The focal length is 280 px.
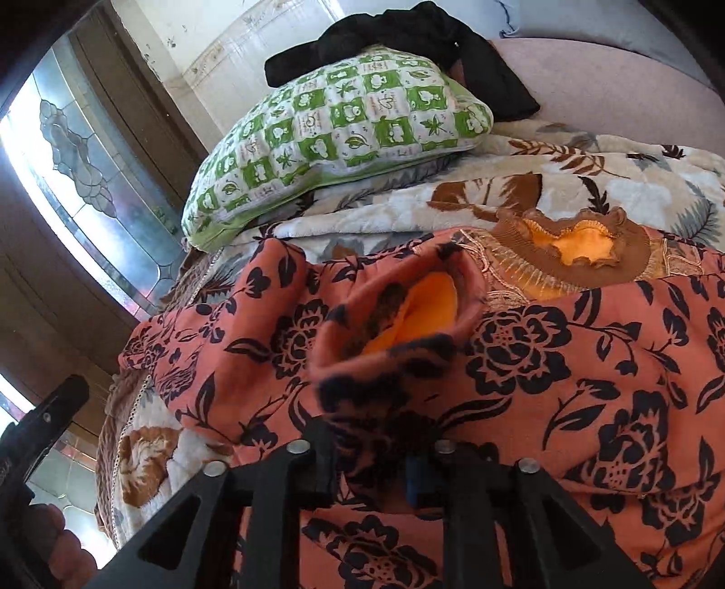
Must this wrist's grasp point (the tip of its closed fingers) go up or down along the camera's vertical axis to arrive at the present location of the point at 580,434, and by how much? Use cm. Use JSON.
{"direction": "down", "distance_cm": 1.9}

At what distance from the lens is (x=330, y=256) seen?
0.951ft

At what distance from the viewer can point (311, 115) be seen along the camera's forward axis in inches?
10.71

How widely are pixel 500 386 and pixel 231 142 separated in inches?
17.55

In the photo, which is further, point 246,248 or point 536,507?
point 246,248

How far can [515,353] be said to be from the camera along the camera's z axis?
0.137 m

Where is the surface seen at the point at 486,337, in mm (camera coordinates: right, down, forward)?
(68, 11, 150)

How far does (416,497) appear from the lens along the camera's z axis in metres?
0.065

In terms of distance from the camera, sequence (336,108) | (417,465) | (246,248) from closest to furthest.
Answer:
(417,465) → (336,108) → (246,248)

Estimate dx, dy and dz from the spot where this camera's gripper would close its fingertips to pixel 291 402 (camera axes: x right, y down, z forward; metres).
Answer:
(-0.051, 0.019, 0.045)

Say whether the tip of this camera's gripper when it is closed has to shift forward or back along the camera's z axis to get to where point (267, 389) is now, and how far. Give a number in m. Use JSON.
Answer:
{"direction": "forward", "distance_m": 0.055}

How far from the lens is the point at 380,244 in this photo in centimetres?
27.3

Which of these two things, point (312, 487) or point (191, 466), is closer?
point (312, 487)

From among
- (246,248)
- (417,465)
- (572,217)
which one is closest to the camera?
(417,465)

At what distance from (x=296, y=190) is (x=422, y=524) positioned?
39.2cm

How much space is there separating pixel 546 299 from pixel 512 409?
87mm

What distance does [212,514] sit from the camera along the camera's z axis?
4.8 cm

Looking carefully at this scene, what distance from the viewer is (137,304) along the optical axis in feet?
2.042

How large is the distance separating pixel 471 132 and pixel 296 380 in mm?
319

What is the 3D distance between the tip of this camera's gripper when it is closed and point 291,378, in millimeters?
82

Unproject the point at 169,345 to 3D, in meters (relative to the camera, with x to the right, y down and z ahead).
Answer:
(-0.255, 0.034, 0.292)

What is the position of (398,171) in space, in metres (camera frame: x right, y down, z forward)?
(0.043, -0.205, 0.346)

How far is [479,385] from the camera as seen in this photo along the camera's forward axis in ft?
0.439

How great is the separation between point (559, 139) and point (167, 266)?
3.356ft

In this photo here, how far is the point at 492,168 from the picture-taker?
11.47 inches

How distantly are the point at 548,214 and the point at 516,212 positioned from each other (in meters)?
0.036

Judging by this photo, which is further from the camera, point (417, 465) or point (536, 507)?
point (417, 465)
